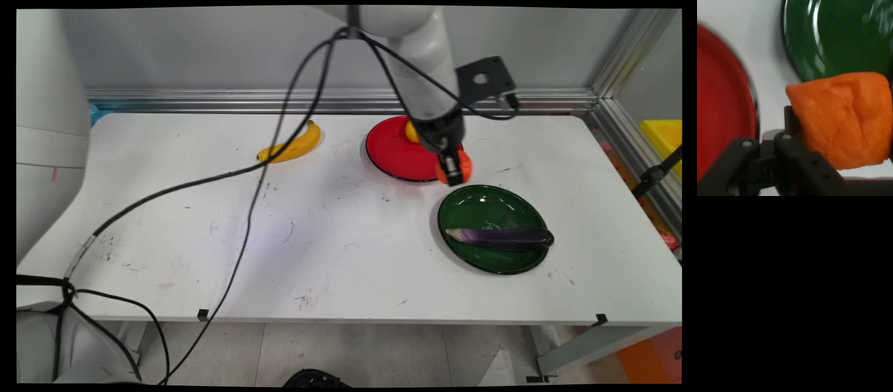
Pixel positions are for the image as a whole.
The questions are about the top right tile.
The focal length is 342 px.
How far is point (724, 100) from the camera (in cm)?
34.9
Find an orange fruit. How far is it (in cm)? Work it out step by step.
Location: (844, 119)
Edges: (835, 76), (853, 167)
Apparent span = sqrt((853 - 835)^2 + (167 - 76)^2) = 93 px
Actual span ≈ 4.1 cm
Depth = focal length * actual span / apparent span = 342 * 4.1 / 93 = 15.1 cm
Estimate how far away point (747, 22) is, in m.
0.365
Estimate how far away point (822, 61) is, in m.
0.338
